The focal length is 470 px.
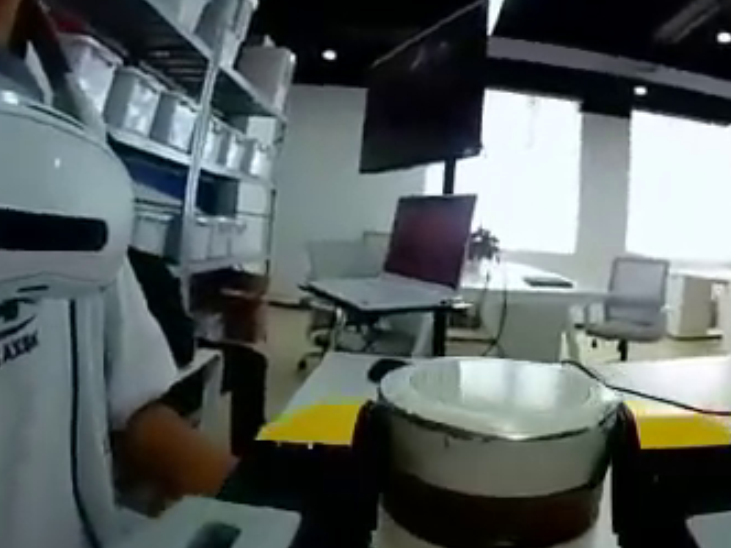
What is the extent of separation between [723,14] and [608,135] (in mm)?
2137

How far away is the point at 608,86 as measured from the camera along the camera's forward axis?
436.6 centimetres

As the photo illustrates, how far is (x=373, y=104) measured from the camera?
1.345 m

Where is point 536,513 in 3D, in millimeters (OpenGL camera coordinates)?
(31, -52, -83)

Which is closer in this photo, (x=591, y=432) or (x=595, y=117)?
(x=591, y=432)

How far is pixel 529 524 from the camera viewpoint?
8.4cm

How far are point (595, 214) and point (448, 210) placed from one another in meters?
4.145

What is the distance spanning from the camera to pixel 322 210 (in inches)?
193.81

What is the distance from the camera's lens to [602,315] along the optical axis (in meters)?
3.121

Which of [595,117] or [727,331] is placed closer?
[727,331]

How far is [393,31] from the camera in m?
4.009

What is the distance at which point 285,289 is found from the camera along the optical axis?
4970 mm

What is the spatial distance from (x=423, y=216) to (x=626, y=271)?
2477mm

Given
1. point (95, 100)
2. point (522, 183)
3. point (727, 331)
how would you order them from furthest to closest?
point (522, 183) → point (727, 331) → point (95, 100)

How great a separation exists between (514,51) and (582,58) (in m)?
0.688

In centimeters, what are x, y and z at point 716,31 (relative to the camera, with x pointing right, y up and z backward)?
(294.1, 204.6, -272.2)

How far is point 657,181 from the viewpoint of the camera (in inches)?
175.26

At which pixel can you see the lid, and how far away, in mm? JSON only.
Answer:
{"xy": [494, 432], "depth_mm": 86}
